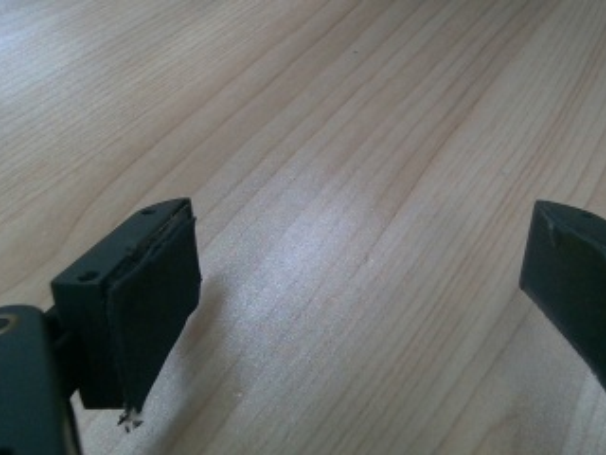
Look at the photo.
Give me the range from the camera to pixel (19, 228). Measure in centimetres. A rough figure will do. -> Somewhere near 12 centimetres.
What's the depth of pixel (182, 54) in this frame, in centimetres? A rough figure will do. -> About 16 centimetres.
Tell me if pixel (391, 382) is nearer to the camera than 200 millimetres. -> Yep
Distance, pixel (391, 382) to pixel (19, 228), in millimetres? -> Estimated: 113 millimetres.
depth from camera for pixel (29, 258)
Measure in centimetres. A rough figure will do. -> Roughly 12 centimetres from the viewpoint.
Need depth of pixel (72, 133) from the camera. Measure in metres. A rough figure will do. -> Close to 0.14 metres.
